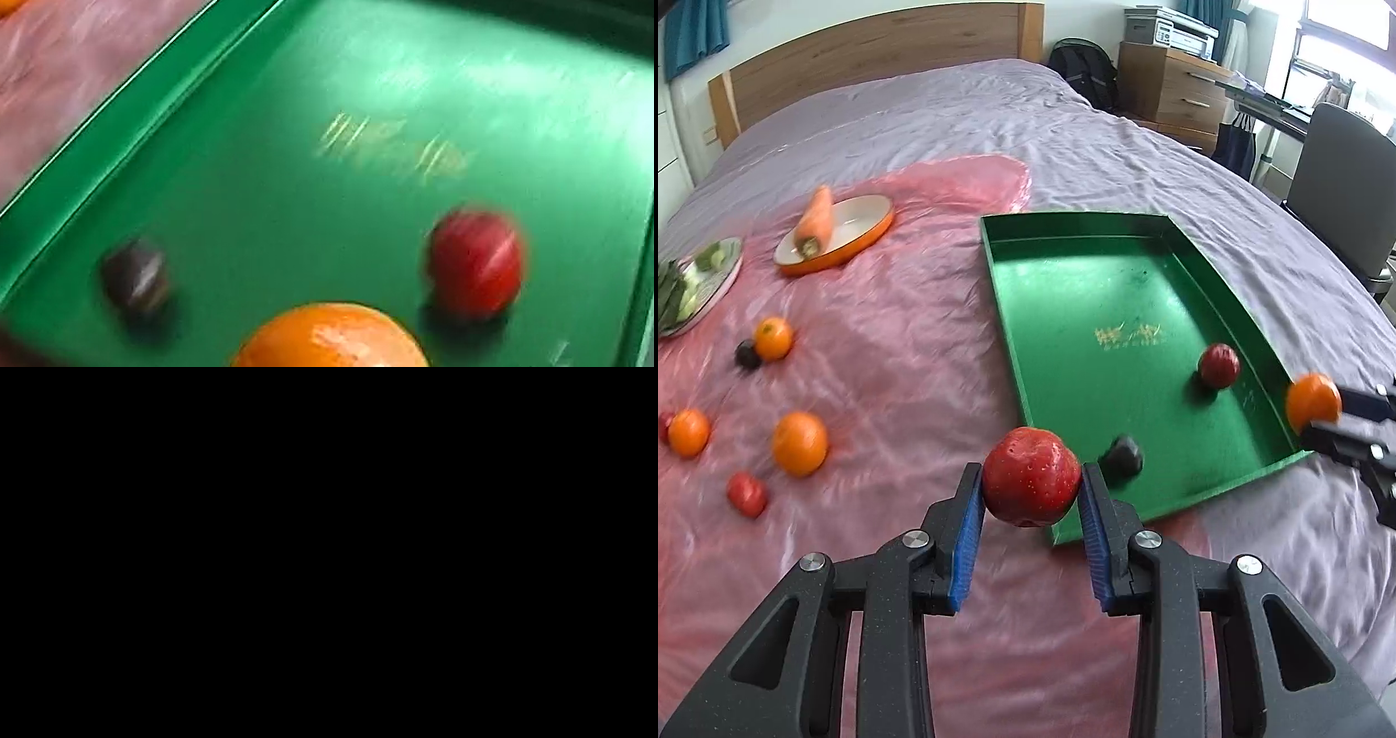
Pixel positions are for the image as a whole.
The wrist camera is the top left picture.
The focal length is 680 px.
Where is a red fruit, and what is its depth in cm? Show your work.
Position in the image: (474, 263)
Edge pixels: (424, 267), (526, 273)
Apparent span = √((526 - 424)² + (273 - 267)²) = 102 px
Real span ≈ 3.2 cm
Distance = focal length × real span / apparent span = 680 × 3.2 / 102 = 21.3 cm
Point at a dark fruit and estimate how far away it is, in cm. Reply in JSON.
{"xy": [137, 277], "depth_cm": 21.9}
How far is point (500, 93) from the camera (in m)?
0.294
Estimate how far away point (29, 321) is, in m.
0.235
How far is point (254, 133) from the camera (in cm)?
29.0
